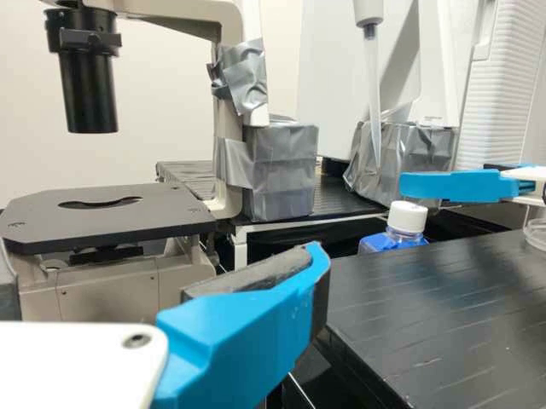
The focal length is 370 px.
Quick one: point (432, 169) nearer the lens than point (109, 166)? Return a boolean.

true

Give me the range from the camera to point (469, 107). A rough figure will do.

About 52 cm from the camera.

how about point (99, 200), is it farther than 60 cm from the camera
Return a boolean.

false

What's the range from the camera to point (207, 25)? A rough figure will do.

About 38 cm.

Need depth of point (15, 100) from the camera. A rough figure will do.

The depth is 94 cm.

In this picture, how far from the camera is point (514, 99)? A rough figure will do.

Looks like 53 cm.

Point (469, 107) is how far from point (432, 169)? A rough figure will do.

Straight line: 11 cm.

